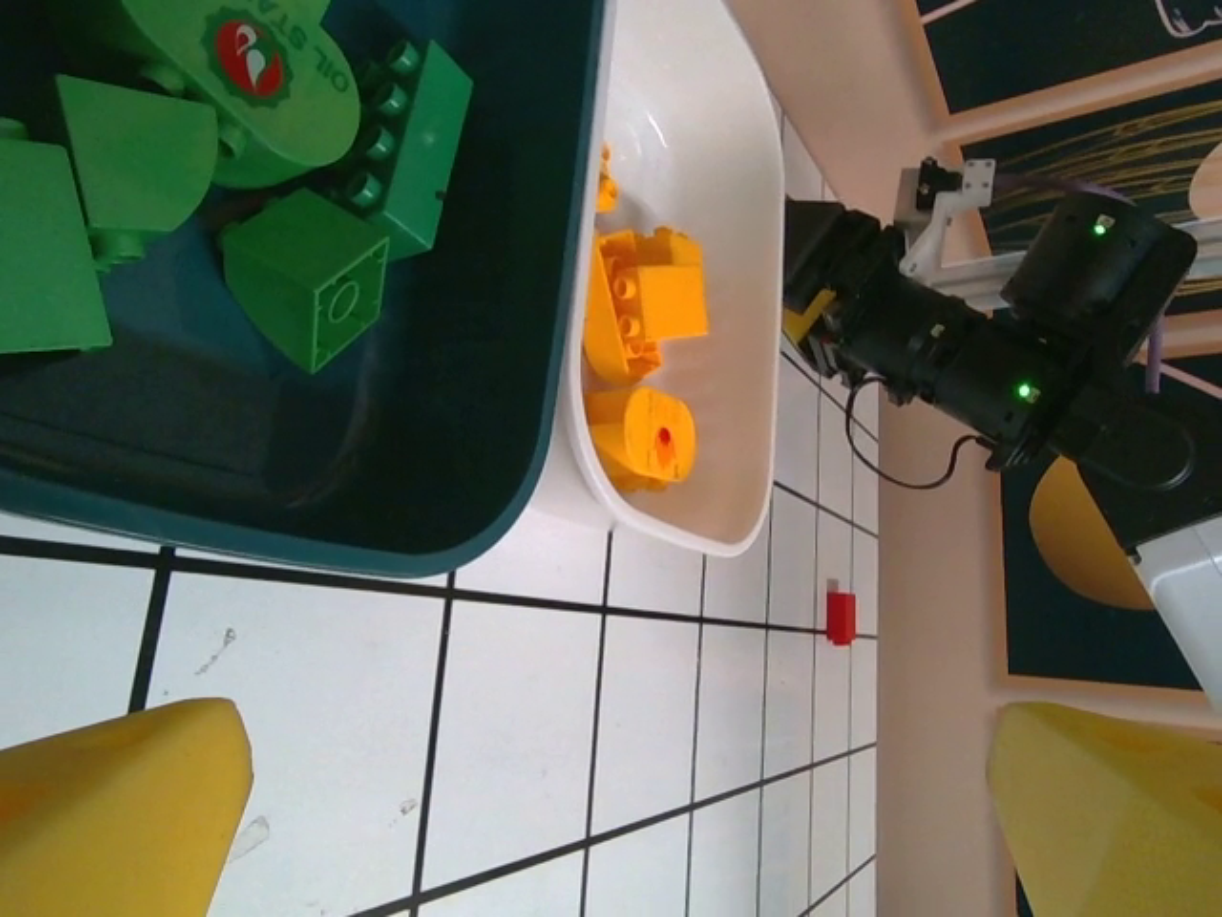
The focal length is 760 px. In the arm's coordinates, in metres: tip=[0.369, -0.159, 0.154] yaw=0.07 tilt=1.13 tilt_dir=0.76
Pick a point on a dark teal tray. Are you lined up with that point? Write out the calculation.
Dark teal tray: at (392, 463)
Where the gripper would land if lowered straight down: (77, 664)
Offset right in the image: about 0.072 m
Offset up in the image: about 0.053 m
Image right, in the arm's axes = (cos(yaw), sin(yaw)) = (cos(0.07), sin(0.07)) = (0.998, 0.070)
Image up, in the arm's axes = (-sin(yaw), cos(yaw)) = (-0.070, 0.998)
Move = offset right * image right + offset up * image up = 0.072 * (0.998, 0.070) + 0.053 * (-0.070, 0.998) = (0.068, 0.058) m
Target = tip + move = (0.369, -0.159) + (0.068, 0.058) = (0.437, -0.101) m
Distance to move = sqrt(0.068^2 + 0.058^2) = 0.089 m
Lined up (within 0.02 m)? 0.089 >= 0.02, so no
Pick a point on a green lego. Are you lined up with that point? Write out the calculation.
Green lego: at (302, 262)
Where the gripper would land if lowered straight down: (77, 664)
Offset right in the image: about 0.029 m
Offset up in the image: about 0.099 m
Image right, in the arm's axes = (cos(yaw), sin(yaw)) = (cos(0.07), sin(0.07)) = (0.998, 0.070)
Image up, in the arm's axes = (-sin(yaw), cos(yaw)) = (-0.070, 0.998)
Move = offset right * image right + offset up * image up = 0.029 * (0.998, 0.070) + 0.099 * (-0.070, 0.998) = (0.022, 0.101) m
Target = tip + move = (0.369, -0.159) + (0.022, 0.101) = (0.391, -0.058) m
Distance to move = sqrt(0.022^2 + 0.101^2) = 0.103 m
Lined up (within 0.02 m)? 0.103 >= 0.02, so no
